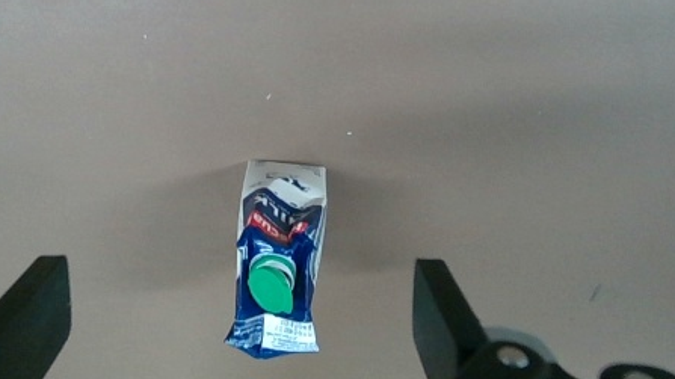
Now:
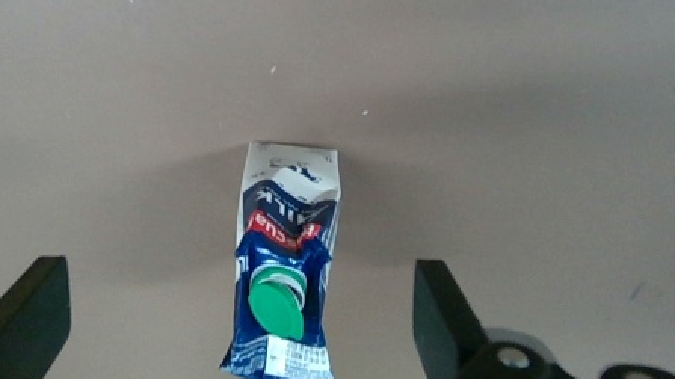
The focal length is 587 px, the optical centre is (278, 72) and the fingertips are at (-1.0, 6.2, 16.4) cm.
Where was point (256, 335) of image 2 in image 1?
[254, 313]
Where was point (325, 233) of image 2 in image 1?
[313, 232]
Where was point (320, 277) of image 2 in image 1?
[307, 265]
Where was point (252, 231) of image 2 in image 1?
[251, 227]
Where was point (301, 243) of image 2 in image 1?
[291, 237]
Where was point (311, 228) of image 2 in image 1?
[300, 225]
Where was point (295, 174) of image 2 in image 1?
[287, 184]
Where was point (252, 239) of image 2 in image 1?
[251, 233]
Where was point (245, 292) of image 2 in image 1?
[245, 276]
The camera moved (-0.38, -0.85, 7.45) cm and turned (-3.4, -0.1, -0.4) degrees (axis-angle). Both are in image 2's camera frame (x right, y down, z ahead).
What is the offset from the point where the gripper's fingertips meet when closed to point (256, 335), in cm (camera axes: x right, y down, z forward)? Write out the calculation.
Match in image 1: (254, 313)
Lens distortion: small
With the camera's turn undone = (254, 313) rotated by (3.4, 0.1, 0.4) degrees = (254, 273)
Shift in y = 273 - 335 = -62 px
Pixels from centre = 273 - 72 = 201 px
Depth = (focal length × move down - pixels from centre × move ahead) / shift = (587 × (-0.85) - 201 × 7.45) / (-62) = (-498.95 - 1497.45) / (-62) = -1996.4 / (-62) = 32.2 cm
Right of the camera = (x - centre x) × depth / focal length = (256 - 278) × 32.2 / 587 = -1.2 cm
Down from the camera = (y - centre y) × depth / focal length = (335 - 72) × 32.2 / 587 = 14.4 cm
Offset = (right, down, depth) - fingertips = (-1.2, 14.4, 32.2) - (-1.0, 6.2, 16.4) = (-0.2, 8.2, 15.8) cm
Would the fingertips close on that exact spot? no
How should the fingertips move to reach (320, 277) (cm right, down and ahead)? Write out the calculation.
Match in image 1: (307, 265)
Lens distortion: small
With the camera's turn undone = (307, 265) rotated by (3.4, 0.1, 0.4) degrees = (306, 227)
Shift in y = 227 - 277 = -50 px
Pixels from centre = 227 - 72 = 155 px
Depth = (focal length × move down - pixels from centre × move ahead) / shift = (587 × (-0.85) - 155 × 7.45) / (-50) = (-498.95 - 1154.75) / (-50) = -1653.7 / (-50) = 33.1 cm
Right of the camera = (x - centre x) × depth / focal length = (320 - 278) × 33.1 / 587 = 2.4 cm
Down from the camera = (y - centre y) × depth / focal length = (277 - 72) × 33.1 / 587 = 11.6 cm
Offset = (right, down, depth) - fingertips = (2.4, 11.6, 33.1) - (-1.0, 6.2, 16.4) = (3.4, 5.4, 16.7) cm
Would the fingertips close on that exact spot? no
